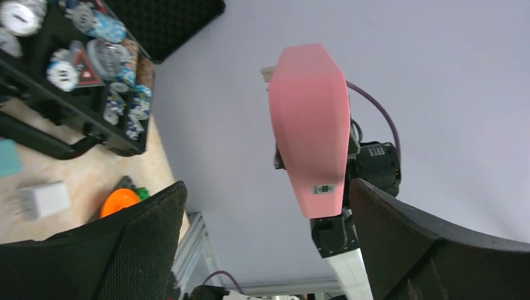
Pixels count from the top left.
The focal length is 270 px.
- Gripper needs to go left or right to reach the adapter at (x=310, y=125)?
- Right
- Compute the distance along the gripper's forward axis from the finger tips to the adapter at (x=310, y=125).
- Approximately 0.7in
